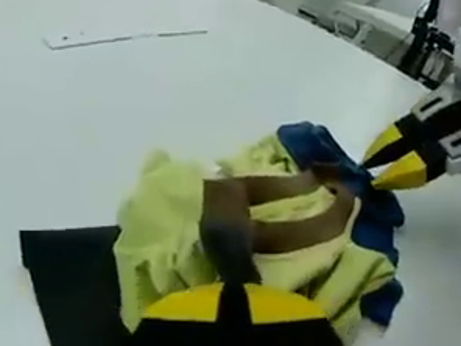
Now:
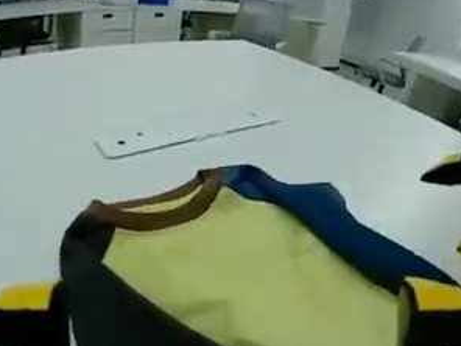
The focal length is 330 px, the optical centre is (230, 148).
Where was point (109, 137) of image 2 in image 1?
[55, 35]
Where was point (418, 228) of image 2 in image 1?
[326, 119]
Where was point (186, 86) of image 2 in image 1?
[130, 5]
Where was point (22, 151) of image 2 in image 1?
out of view
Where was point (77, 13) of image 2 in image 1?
out of view
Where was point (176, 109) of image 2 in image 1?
[118, 20]
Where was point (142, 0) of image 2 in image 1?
out of view
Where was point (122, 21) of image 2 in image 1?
out of view
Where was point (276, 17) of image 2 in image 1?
out of view
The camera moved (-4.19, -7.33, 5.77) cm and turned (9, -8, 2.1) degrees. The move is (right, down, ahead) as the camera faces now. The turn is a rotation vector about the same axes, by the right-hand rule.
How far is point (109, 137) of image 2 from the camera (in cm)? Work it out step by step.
In image 1: (55, 35)
Lens distortion: too large to triangulate
Depth ≈ 42.8 cm
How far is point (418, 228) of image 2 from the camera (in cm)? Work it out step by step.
In image 1: (326, 119)
Lens distortion: too large to triangulate
Depth ≈ 33.7 cm
